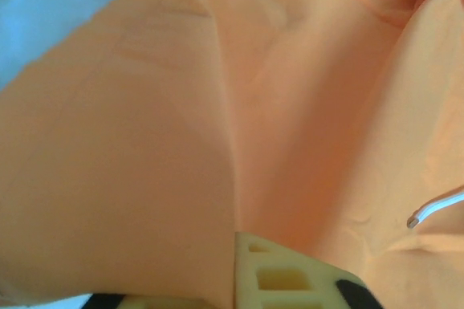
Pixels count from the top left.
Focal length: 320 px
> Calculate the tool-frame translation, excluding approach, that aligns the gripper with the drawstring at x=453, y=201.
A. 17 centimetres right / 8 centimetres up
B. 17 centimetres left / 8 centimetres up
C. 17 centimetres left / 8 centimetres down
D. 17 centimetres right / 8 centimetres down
D.
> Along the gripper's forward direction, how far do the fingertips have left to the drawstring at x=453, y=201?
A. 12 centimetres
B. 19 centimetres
A.
